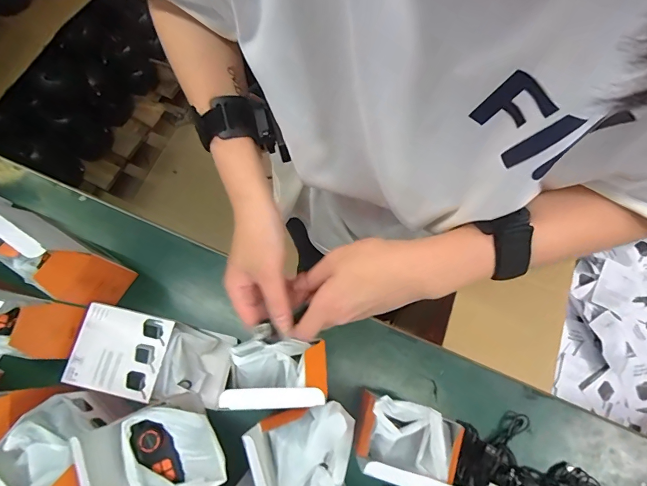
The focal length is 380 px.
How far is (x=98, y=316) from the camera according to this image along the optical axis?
471mm

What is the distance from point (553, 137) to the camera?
0.195 meters

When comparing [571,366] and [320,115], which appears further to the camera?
[571,366]

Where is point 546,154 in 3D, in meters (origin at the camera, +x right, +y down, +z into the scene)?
(0.119, -0.047, 0.203)

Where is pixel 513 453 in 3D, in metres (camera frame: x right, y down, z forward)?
(0.240, 0.267, 0.468)

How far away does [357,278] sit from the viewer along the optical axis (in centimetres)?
29.5

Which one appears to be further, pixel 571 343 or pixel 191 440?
pixel 571 343

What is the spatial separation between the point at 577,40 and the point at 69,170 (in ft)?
4.426

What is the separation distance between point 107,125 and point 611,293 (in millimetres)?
1422

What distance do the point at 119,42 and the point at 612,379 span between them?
1.530 meters

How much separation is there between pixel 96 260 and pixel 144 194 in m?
1.010

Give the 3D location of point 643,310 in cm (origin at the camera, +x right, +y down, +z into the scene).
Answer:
(58.0, 12.3, 67.7)

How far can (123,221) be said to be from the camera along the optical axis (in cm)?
57.6

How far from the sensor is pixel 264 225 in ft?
1.080

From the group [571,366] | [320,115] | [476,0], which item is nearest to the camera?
[476,0]

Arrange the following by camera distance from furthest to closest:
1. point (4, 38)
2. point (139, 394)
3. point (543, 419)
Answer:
point (4, 38) > point (543, 419) > point (139, 394)

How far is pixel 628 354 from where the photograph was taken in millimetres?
659

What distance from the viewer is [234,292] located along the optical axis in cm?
33.1

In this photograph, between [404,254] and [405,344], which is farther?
[405,344]

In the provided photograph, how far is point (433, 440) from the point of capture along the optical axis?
0.356 m

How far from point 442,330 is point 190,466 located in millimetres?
383

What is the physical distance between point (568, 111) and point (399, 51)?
0.300ft

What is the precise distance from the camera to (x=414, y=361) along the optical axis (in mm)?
512
